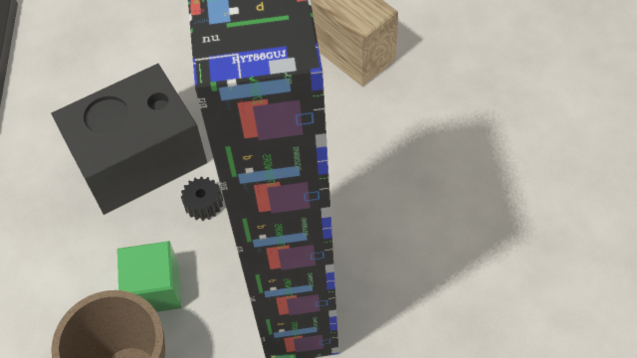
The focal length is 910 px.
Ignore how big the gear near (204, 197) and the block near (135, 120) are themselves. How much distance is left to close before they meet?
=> 1.3 centimeters
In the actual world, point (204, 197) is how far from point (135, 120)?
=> 5.8 centimeters
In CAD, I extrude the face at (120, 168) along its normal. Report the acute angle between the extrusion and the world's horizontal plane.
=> 0 degrees
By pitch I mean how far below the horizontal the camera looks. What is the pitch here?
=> 59 degrees
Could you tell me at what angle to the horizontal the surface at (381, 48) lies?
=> 90 degrees
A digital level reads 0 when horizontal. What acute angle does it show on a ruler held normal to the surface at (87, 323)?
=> 9 degrees
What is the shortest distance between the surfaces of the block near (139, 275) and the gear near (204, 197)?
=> 2.8 centimeters
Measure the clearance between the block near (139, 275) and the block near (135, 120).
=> 4.0 centimeters
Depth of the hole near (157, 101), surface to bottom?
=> 0.8 centimeters
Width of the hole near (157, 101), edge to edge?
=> 1.2 centimeters
